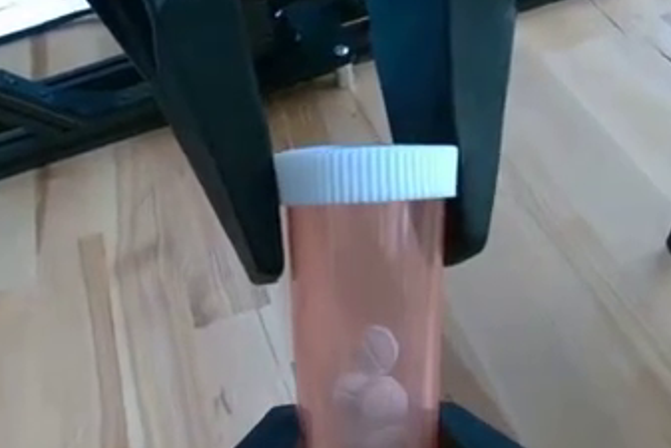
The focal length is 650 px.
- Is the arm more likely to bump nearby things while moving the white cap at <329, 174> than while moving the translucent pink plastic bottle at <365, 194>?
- no
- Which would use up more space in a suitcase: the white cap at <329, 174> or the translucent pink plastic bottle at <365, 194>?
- the translucent pink plastic bottle
